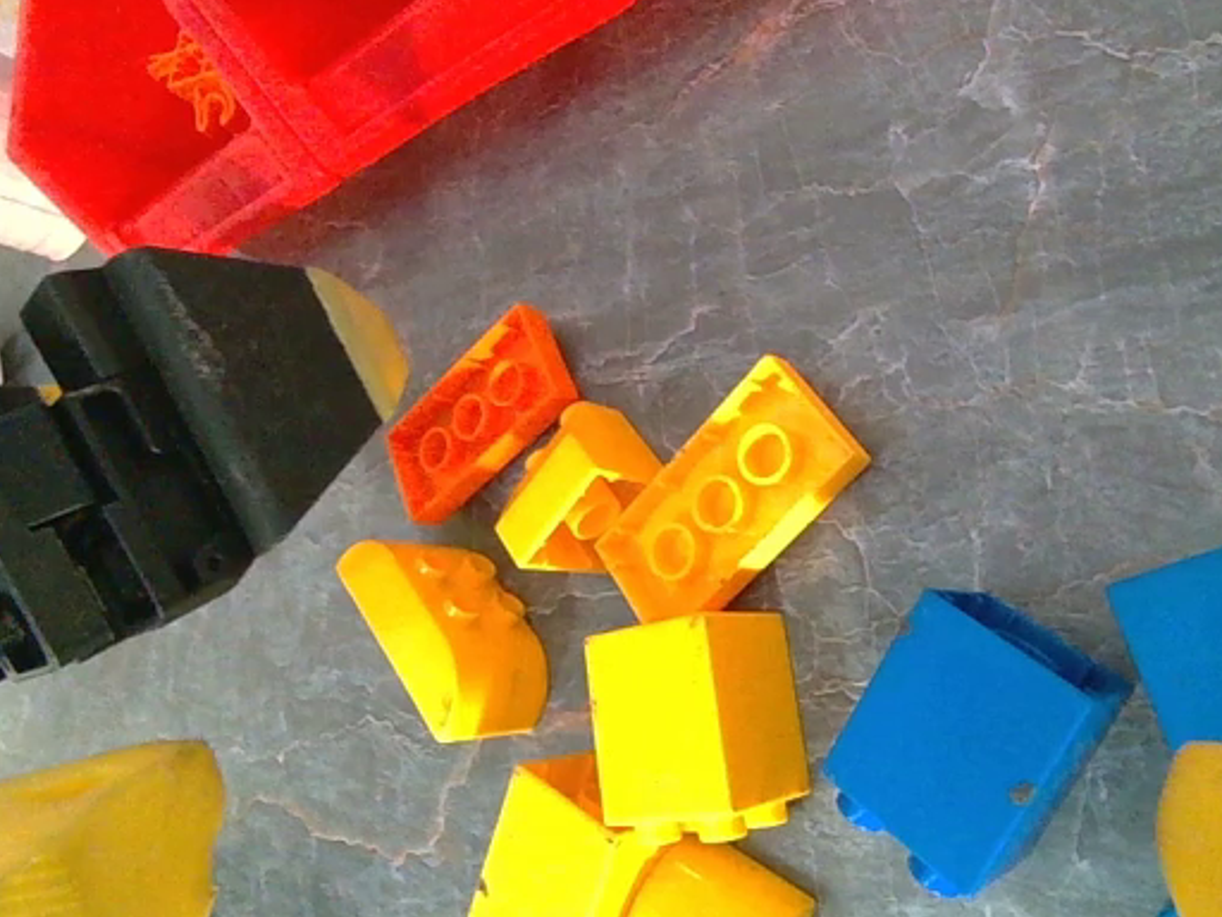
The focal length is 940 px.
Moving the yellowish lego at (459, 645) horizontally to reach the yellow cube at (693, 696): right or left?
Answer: right
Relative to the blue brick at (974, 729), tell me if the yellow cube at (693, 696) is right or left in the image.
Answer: left
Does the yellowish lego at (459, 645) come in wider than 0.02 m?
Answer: yes
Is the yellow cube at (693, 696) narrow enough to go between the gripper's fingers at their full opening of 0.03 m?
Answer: no
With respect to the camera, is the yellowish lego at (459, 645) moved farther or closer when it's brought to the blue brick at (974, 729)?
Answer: closer
